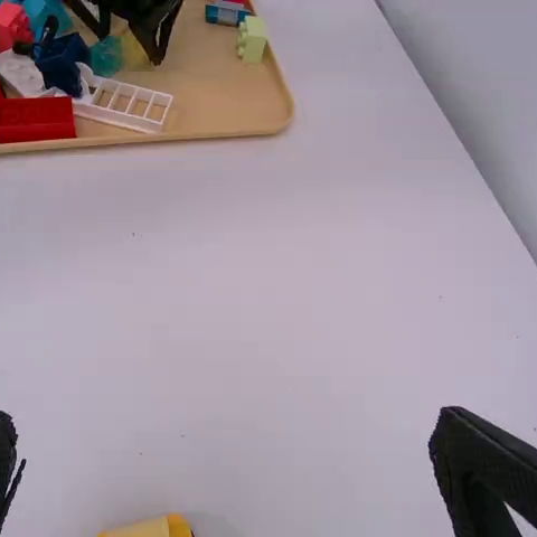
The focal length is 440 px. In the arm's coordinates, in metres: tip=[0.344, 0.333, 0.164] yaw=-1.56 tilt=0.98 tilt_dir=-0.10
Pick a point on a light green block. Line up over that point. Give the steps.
Light green block: at (251, 40)
Going straight down, the gripper lands at: (177, 490)
Offset right in the image ≈ 0.050 m
Offset up in the image ≈ 0.400 m
Image right, in the arm's axes = (cos(yaw), sin(yaw)) = (cos(-1.56), sin(-1.56)) = (0.011, -1.000)
Image up, in the arm's axes = (-sin(yaw), cos(yaw)) = (1.000, 0.011)
Move = offset right * image right + offset up * image up = 0.050 * (0.011, -1.000) + 0.400 * (1.000, 0.011) = (0.401, -0.046) m
Target = tip + move = (0.344, 0.333) + (0.401, -0.046) = (0.745, 0.287) m
Distance to move = sqrt(0.401^2 + (-0.046)^2) = 0.404 m
Lined up to begin with (within 0.02 m)? 0.404 >= 0.02, so no
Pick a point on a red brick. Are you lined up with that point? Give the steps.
Red brick: at (33, 120)
Going straight down, the gripper lands at: (177, 490)
Offset right in the image ≈ -0.131 m
Offset up in the image ≈ 0.263 m
Image right, in the arm's axes = (cos(yaw), sin(yaw)) = (cos(-1.56), sin(-1.56)) = (0.011, -1.000)
Image up, in the arm's axes = (-sin(yaw), cos(yaw)) = (1.000, 0.011)
Move = offset right * image right + offset up * image up = -0.131 * (0.011, -1.000) + 0.263 * (1.000, 0.011) = (0.262, 0.134) m
Target = tip + move = (0.344, 0.333) + (0.262, 0.134) = (0.606, 0.467) m
Distance to move = sqrt(0.262^2 + 0.134^2) = 0.294 m
Lined up (within 0.02 m)? 0.294 >= 0.02, so no
